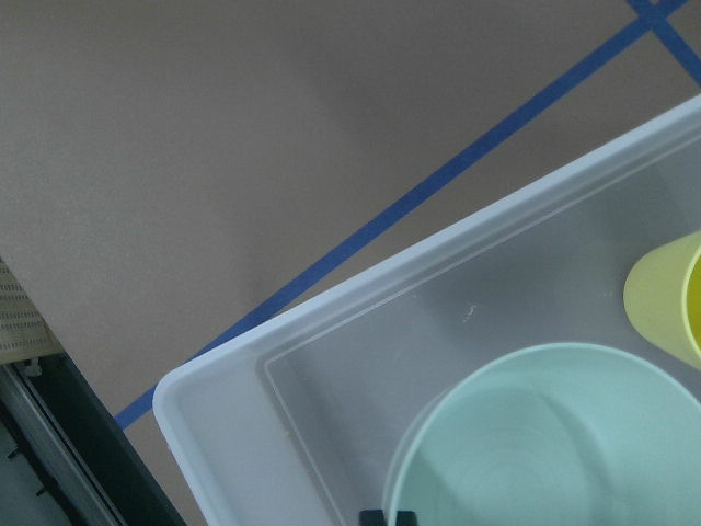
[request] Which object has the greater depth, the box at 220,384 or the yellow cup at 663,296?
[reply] box
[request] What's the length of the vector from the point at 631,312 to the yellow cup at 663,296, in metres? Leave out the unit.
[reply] 0.050
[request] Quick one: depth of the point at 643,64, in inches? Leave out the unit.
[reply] 11.2
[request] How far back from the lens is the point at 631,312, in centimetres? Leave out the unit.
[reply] 27.0
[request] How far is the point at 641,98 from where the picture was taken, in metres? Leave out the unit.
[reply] 0.285
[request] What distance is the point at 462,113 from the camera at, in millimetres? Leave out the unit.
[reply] 296
